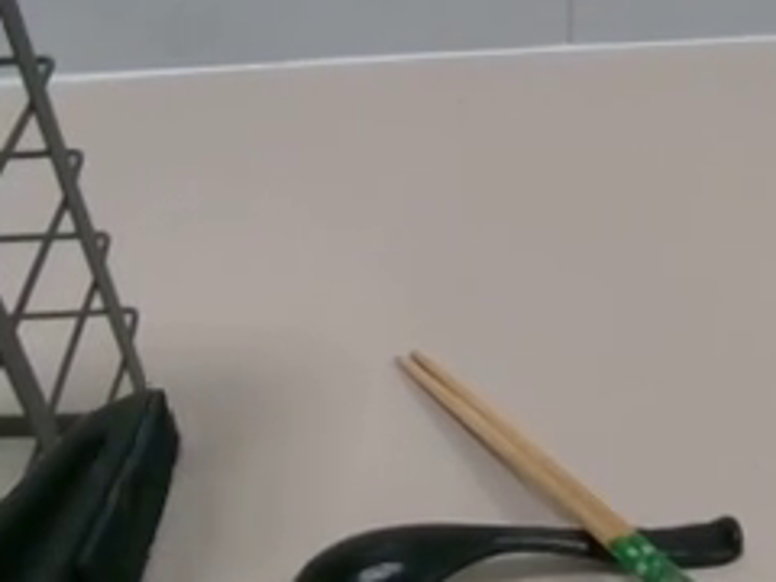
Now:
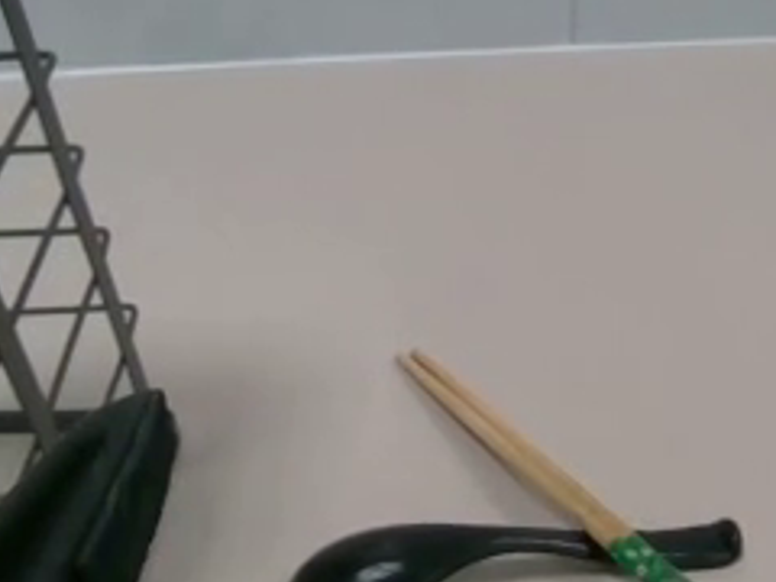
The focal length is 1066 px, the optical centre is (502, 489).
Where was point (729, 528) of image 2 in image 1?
[730, 526]
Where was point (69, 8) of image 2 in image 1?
[66, 12]
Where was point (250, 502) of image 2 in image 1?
[252, 504]
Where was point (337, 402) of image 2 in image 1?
[338, 403]
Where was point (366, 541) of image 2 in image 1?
[368, 542]
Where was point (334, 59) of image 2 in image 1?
[333, 61]
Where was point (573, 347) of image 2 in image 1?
[574, 346]
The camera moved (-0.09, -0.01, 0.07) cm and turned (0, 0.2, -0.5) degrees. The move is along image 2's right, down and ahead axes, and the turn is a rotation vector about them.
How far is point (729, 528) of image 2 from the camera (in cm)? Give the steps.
In image 1: (730, 526)
Lens distortion: small
Corrected for the turn = (730, 526) rotated by (0, -0.2, 0.5) degrees = (726, 528)
Disparity in x = 726 - 729 = -3 px, too small to triangulate
Estimated depth ≈ 38.8 cm
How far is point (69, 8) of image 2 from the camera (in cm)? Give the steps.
In image 1: (66, 12)
Lens distortion: small
Corrected for the turn = (66, 12) rotated by (0, -0.2, 0.5) degrees = (66, 8)
Disparity in x = 66 - 69 = -3 px, too small to triangulate
Estimated depth ≈ 71.2 cm
